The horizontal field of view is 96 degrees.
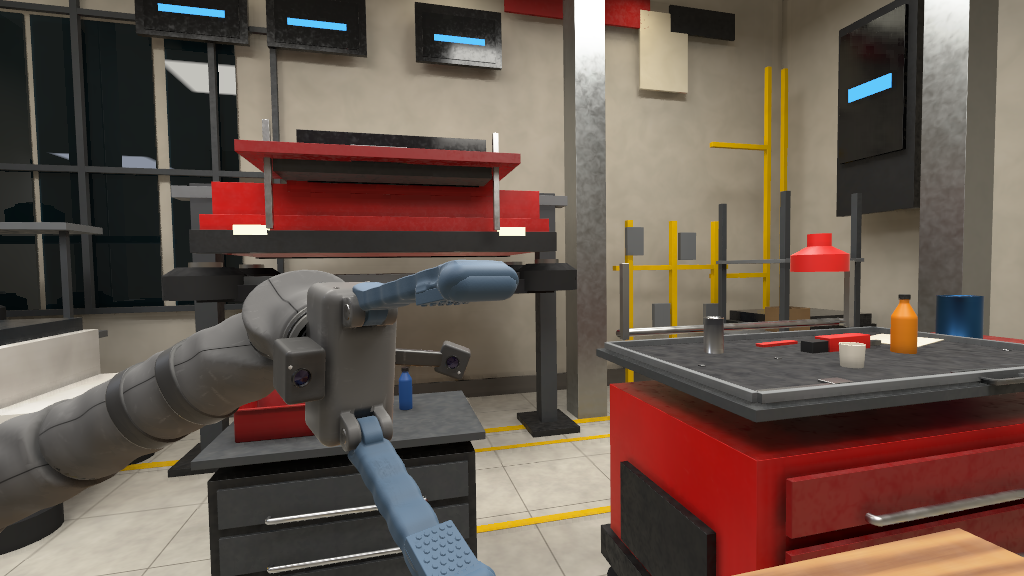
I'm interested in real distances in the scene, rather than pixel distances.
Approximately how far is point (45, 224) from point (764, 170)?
6.368 metres

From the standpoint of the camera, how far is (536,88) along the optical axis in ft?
16.163

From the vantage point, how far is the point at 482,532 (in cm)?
234.4

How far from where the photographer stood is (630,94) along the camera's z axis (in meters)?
5.200

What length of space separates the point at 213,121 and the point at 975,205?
5.836m

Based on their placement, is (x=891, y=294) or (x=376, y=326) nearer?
(x=376, y=326)

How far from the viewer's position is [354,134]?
2.959 meters

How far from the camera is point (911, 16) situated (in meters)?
3.870

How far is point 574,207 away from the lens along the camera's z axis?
4.044 metres

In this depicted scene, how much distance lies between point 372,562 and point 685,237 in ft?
13.503

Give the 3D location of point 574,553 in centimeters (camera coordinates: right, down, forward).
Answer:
(29.2, 124.2, 216.6)

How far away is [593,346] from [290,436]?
2.866 m

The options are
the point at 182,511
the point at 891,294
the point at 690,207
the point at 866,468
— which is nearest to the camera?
the point at 866,468

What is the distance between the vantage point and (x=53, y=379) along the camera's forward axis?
9.333ft

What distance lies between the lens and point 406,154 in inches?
103.65

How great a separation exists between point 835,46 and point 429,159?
497.0cm

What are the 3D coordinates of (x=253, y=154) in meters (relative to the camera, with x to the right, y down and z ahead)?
(-1.392, -0.719, 2.494)

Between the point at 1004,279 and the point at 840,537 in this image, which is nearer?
the point at 840,537

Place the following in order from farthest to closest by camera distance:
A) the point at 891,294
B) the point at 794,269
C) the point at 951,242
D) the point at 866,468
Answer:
the point at 891,294 → the point at 951,242 → the point at 794,269 → the point at 866,468

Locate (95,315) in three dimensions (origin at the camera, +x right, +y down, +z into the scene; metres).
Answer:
(-3.614, 0.239, 4.017)

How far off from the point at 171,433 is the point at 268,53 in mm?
4929

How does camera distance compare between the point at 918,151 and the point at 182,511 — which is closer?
the point at 182,511

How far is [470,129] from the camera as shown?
4768 mm
